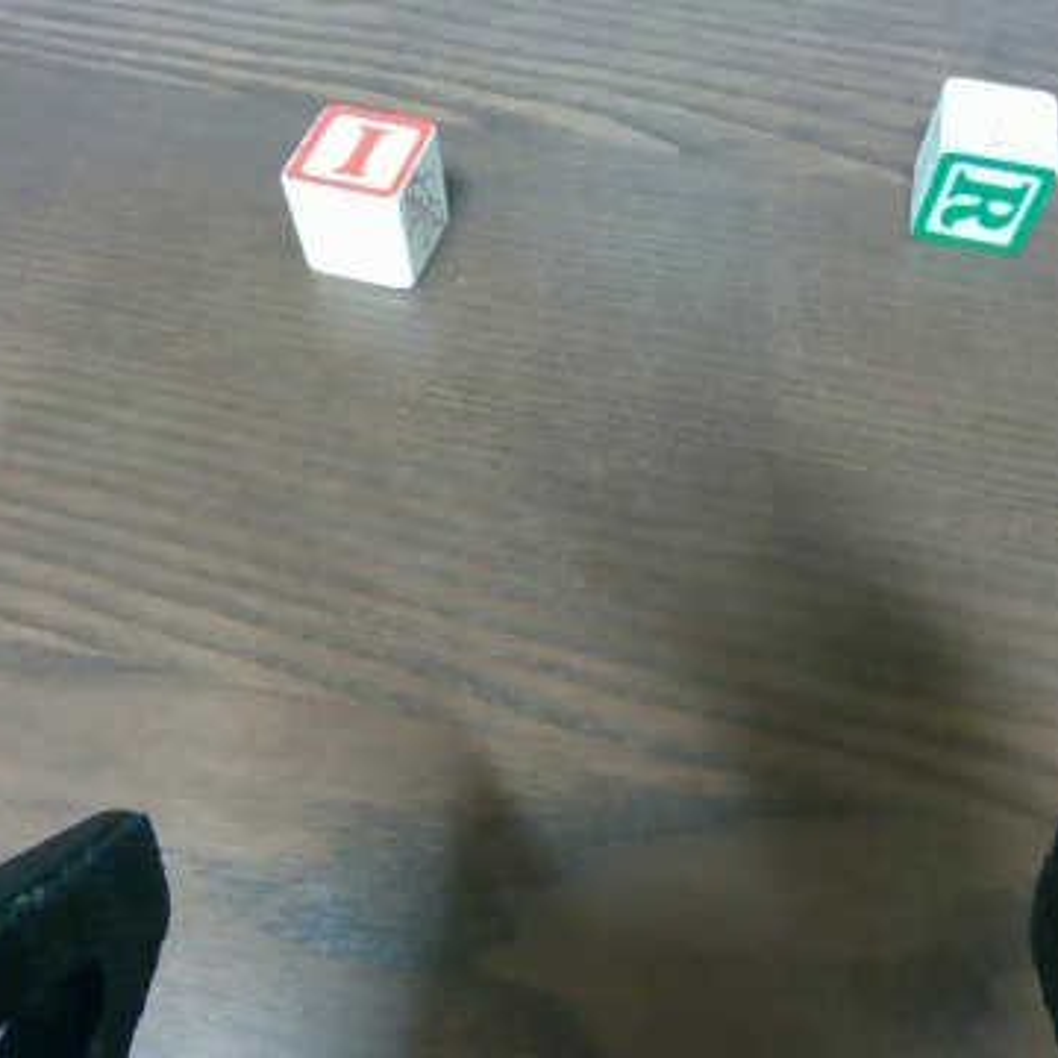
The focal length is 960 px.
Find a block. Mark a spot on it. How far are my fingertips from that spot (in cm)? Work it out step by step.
Where the fingertips would meet: at (582, 867), depth ≈ 9.5 cm
Block: at (365, 186), depth ≈ 22.7 cm
Ahead = object depth - fingertip depth = 22.7 - 9.5 = 13.2 cm
Right of the fingertips ≈ -5.3 cm
Down from the fingertips ≈ -11.6 cm
Distance = √(ahead² + right² + down²) = √(13.2² + (-5.3)² + (-11.6)²) = 18.4 cm
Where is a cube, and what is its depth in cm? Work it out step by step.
Position in the image: (985, 171)
Opposite edges: (975, 248), (1000, 86)
Apparent span = √((1000 - 975)² + (248 - 86)²) = 164 px
Actual span ≈ 4.1 cm
Depth = focal length · actual span / apparent span = 960 · 4.1 / 164 = 24.0 cm
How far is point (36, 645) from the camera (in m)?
0.20
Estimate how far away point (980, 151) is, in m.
0.24
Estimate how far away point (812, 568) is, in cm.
21.1
